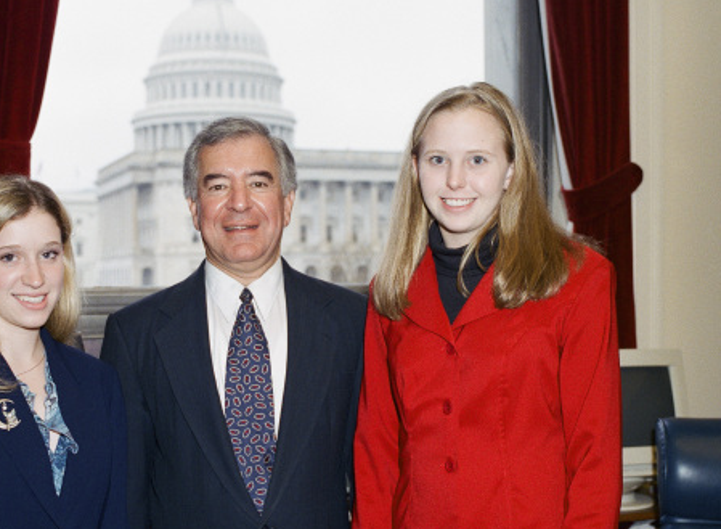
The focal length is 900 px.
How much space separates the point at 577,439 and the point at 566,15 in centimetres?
229

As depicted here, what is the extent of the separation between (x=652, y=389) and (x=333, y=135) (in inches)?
60.0

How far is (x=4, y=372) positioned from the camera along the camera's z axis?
1616 mm

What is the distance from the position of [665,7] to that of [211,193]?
2473 millimetres

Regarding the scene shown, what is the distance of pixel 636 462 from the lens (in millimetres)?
2979

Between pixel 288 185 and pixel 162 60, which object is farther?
pixel 162 60

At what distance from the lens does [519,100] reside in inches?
144

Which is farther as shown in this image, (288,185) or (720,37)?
(720,37)

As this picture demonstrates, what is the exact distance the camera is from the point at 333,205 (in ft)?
12.0

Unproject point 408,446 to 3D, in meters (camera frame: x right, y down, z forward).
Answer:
(0.09, 0.35, 1.73)

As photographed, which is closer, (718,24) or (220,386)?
(220,386)

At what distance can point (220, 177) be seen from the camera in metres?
1.94

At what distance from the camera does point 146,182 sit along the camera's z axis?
337cm

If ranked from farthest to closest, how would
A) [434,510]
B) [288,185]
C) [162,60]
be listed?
[162,60]
[288,185]
[434,510]

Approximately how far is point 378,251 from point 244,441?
192cm

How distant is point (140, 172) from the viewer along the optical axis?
3.36m

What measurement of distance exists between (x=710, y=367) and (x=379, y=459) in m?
2.39

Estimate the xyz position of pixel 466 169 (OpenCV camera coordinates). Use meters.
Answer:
(0.20, -0.18, 1.73)

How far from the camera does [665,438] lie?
88.1 inches

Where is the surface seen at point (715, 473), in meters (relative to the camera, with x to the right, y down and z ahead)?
(0.85, 0.50, 2.20)

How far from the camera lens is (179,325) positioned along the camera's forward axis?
6.20ft

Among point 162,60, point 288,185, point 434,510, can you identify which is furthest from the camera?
point 162,60

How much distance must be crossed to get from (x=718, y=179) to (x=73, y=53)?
2566 millimetres
